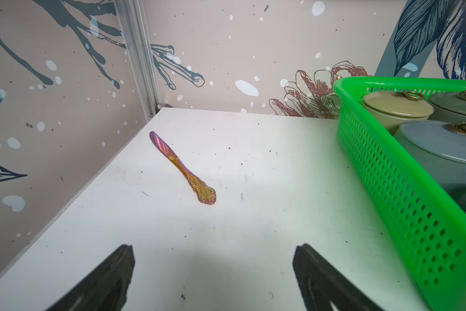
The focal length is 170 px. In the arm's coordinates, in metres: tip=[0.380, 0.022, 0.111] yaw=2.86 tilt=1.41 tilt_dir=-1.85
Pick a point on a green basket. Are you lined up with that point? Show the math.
Green basket: at (416, 224)
Spot straight below the gripper: below the picture
Offset right in the picture ≈ 0.180 m
Offset up in the picture ≈ 0.043 m
Picture right, in the arm's axes = (cos(yaw), sin(yaw)) = (cos(2.86), sin(2.86)) = (-0.961, 0.278)
Picture up, in the arm's axes = (-sin(yaw), cos(yaw)) = (-0.278, -0.961)
Move = offset right × picture right + offset up × picture up = 0.180 × (-0.961, 0.278) + 0.043 × (-0.278, -0.961) = (-0.185, 0.009) m
Target = tip + move = (0.380, 0.022) + (-0.185, 0.009) = (0.195, 0.031) m
Length of the move = √((-0.185)² + 0.009²) = 0.185 m
Lined up (within 0.02 m)? 0.185 ≥ 0.02, so no
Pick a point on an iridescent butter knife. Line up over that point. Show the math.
Iridescent butter knife: at (206, 193)
Spot straight below the gripper: below the picture
Offset right in the picture ≈ -0.014 m
Offset up in the picture ≈ 0.123 m
Picture right, in the arm's axes = (cos(yaw), sin(yaw)) = (cos(2.86), sin(2.86)) = (-0.961, 0.278)
Picture up, in the arm's axes = (-sin(yaw), cos(yaw)) = (-0.278, -0.961)
Move = offset right × picture right + offset up × picture up = -0.014 × (-0.961, 0.278) + 0.123 × (-0.278, -0.961) = (-0.021, -0.122) m
Target = tip + move = (0.380, 0.022) + (-0.021, -0.122) = (0.359, -0.100) m
Length of the move = √((-0.021)² + (-0.122)²) = 0.124 m
Lined up before the move (within 0.02 m)? 0.124 ≥ 0.02, so no
